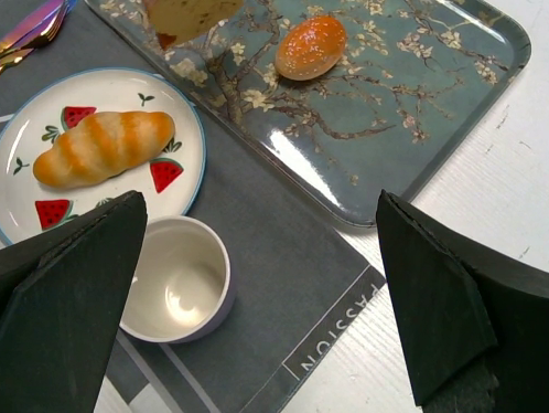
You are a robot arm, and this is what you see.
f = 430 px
**Suppose the long striped roll at (103, 148) moved straight down the image without any sideways drift. Would it end up in the left half of the frame?**
yes

**Turned upside down by a half turn, would the image show the pale purple mug at (178, 281) in its right half?**
yes

**Approaching the long striped roll at (103, 148) to sweep it apart from the round bun at (310, 46): come at it from the left or right, in camera terms?**
right

